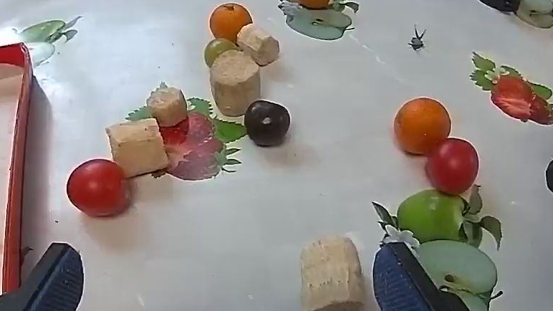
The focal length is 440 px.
Input: Which edge of the photo, left or right, is the tan block at <138, 147> farther from?
Output: Right.
Input: Were the wrist camera rolled upside down about its lens axis, would the dark plum show up to the right or left of the tan block at <138, 147>?
Output: Left.
